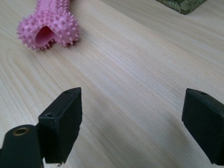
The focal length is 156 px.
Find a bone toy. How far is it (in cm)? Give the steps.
Position in the image: (49, 27)
Endpoints: (17, 28), (77, 20)
Size in pixels = √((77 - 17)² + (28 - 20)²) = 61 px
Real size ≈ 5.5 cm
Distance = focal length × real size / size in pixels = 156 × 5.5 / 61 = 14.1 cm
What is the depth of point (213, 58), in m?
0.14
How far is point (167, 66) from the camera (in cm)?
13.9
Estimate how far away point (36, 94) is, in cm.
14.0
